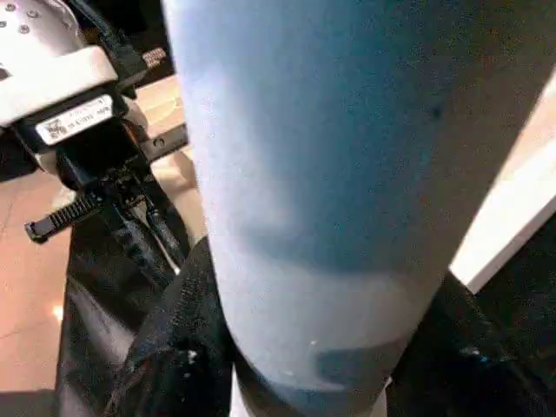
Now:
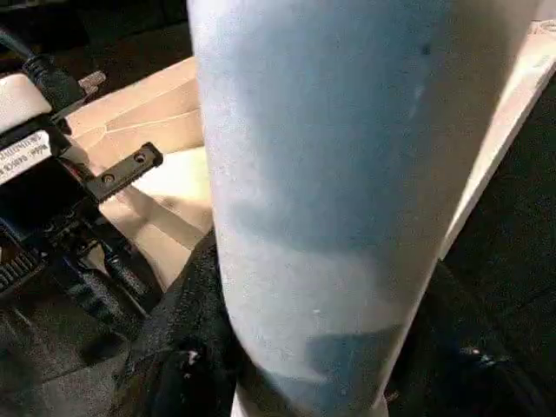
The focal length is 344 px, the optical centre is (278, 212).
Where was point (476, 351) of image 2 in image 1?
on the gripper
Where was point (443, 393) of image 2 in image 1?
on the gripper
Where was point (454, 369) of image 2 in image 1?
on the gripper
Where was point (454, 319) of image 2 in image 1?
on the gripper
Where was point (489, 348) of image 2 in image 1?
on the gripper
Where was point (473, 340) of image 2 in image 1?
on the gripper
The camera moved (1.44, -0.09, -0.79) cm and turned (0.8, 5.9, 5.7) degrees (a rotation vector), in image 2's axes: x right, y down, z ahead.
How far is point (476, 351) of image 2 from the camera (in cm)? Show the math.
In image 1: it moves with the camera, so can't triangulate
Depth ≈ 6.1 cm
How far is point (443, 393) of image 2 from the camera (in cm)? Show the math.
In image 1: it moves with the camera, so can't triangulate
Depth ≈ 6.7 cm
